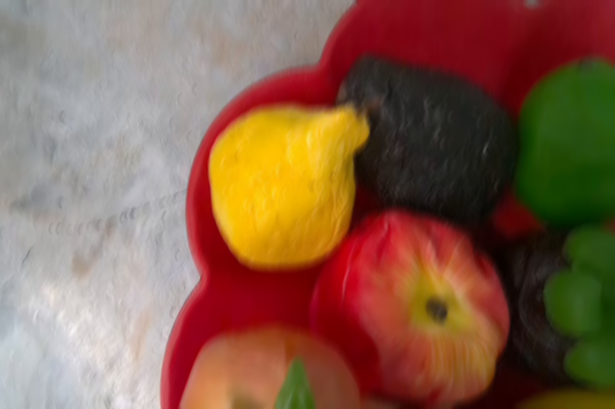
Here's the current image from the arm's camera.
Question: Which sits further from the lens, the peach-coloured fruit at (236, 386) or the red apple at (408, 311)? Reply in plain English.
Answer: Of the red apple at (408, 311) and the peach-coloured fruit at (236, 386), the more remote from the camera is the red apple.

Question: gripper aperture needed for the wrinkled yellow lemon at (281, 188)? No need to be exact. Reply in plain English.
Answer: Side to side, the width of the wrinkled yellow lemon at (281, 188) is about 0.05 m.

